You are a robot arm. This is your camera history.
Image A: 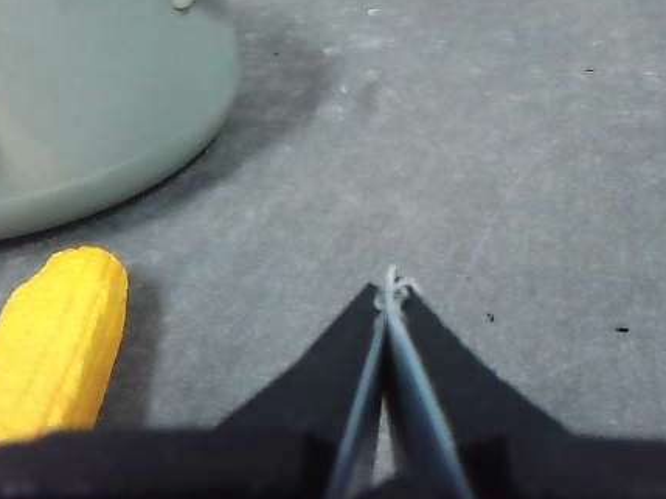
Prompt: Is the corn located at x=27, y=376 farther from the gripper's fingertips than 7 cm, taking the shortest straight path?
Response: Yes

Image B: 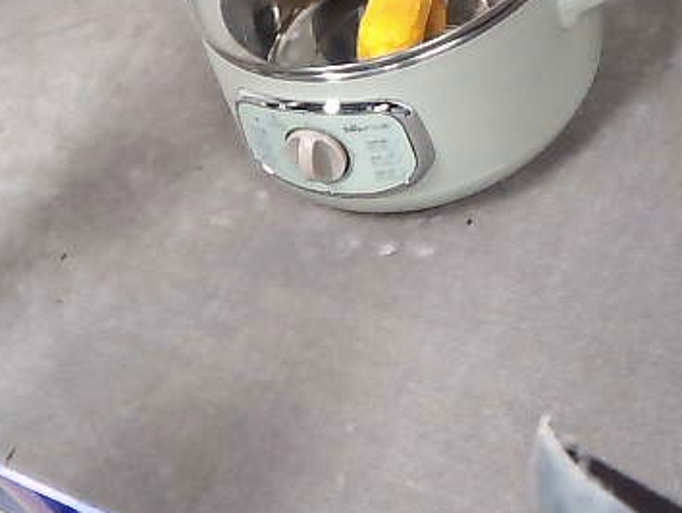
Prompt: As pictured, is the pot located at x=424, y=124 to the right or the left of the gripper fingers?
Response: Right

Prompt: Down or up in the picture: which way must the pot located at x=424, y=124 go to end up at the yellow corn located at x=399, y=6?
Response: Up

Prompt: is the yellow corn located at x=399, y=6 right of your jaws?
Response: Yes

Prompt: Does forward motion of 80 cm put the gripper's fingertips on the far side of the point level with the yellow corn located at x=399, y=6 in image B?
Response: Yes

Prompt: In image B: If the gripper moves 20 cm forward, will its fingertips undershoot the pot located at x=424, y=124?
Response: Yes

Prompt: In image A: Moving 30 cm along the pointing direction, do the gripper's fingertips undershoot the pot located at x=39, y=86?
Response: No

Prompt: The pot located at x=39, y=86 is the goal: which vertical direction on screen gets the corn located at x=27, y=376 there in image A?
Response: Up

